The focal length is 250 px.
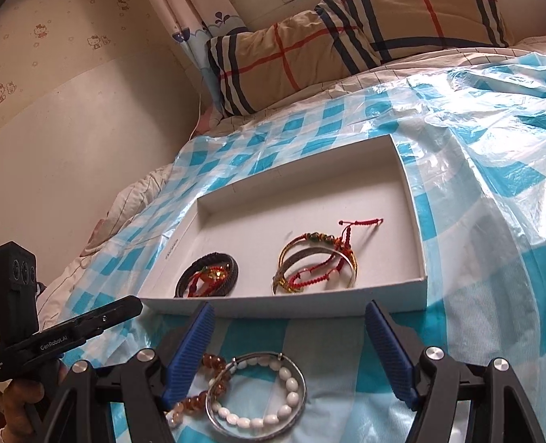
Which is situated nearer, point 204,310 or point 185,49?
point 204,310

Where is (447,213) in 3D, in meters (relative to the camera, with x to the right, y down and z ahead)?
(0.134, -0.009, 0.157)

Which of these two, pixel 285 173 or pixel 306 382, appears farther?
pixel 285 173

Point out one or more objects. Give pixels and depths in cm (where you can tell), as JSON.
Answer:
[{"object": "amber bead bracelet", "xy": [195, 399]}, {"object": "red cord", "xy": [316, 270]}, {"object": "plaid pillow", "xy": [352, 32]}, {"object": "white shallow box", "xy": [417, 294], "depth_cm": 11.8}, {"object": "white bead bracelet", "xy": [284, 399]}, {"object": "silver bangle", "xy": [256, 435]}]

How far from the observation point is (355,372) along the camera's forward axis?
122mm

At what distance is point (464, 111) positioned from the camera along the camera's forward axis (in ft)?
0.797

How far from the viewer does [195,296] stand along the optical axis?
246 mm

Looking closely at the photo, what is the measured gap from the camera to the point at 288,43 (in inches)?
28.68

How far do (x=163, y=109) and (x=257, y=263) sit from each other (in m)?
1.115

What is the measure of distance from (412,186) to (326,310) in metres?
0.146

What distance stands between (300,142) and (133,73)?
101.1 centimetres

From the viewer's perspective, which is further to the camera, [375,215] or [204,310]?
[375,215]

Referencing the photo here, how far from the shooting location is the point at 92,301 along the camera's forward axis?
352 millimetres

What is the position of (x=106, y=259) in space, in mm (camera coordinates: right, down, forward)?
(-393, 78, 485)

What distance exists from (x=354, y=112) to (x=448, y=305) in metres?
0.461

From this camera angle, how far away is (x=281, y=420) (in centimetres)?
11.5

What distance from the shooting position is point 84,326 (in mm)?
136

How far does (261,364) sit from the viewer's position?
15.5 cm
